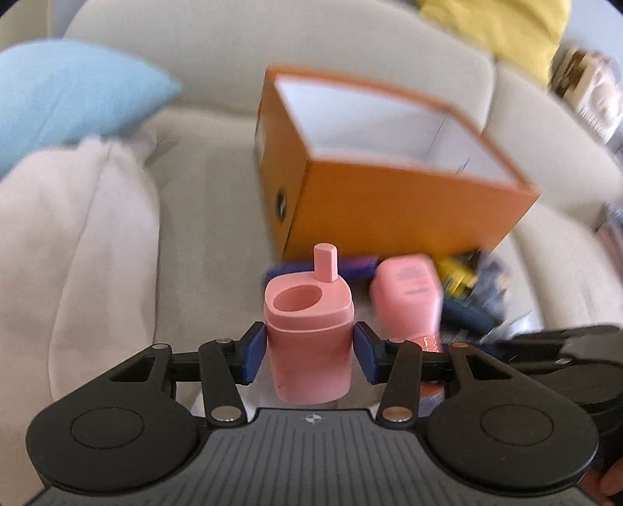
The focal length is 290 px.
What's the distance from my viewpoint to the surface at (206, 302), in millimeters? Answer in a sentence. The range from the camera to the surface at (206, 302) is 217 mm.
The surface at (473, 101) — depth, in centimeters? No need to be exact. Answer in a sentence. Along the camera's viewing axis, the surface at (473, 101) is 45 cm out.
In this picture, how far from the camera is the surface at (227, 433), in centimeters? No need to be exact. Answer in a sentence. In this image, the depth of the surface at (227, 433) is roughly 5 cm.
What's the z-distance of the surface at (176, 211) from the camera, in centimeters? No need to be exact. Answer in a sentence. The depth of the surface at (176, 211) is 26 cm.
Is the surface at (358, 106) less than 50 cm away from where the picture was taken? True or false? True.
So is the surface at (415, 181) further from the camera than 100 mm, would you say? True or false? True.
